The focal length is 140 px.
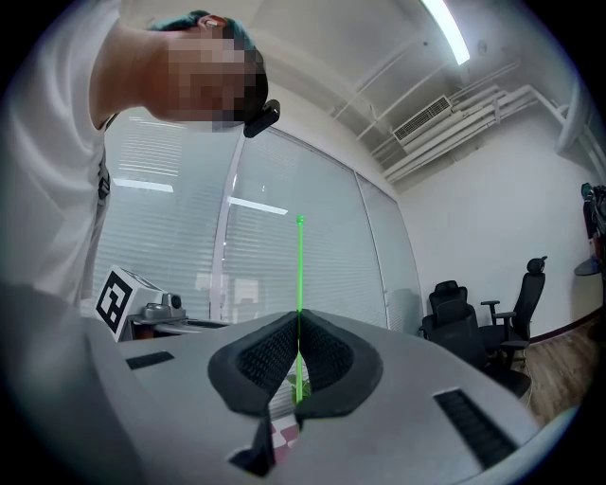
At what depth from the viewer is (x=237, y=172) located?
2.069 feet

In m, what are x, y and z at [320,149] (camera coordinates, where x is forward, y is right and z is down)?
(1.132, 0.149, -0.791)

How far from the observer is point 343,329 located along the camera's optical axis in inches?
3.09

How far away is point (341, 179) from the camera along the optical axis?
1.146m

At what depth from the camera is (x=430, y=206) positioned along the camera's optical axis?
167.1 cm

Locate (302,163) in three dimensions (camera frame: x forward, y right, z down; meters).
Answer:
(0.933, -0.007, -0.531)

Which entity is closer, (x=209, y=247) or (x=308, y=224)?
(x=209, y=247)

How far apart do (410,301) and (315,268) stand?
1.277 meters

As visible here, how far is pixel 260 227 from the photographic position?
2.013 feet

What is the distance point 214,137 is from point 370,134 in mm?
2257

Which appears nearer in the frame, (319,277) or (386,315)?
(319,277)

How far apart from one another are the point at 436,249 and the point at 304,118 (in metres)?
2.303

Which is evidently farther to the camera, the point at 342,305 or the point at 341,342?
the point at 342,305

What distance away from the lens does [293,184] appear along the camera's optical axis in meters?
0.813

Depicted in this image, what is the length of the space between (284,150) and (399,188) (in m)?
2.124

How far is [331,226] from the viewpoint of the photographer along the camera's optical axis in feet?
2.867

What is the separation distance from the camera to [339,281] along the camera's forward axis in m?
0.763

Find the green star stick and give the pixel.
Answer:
(300, 276)
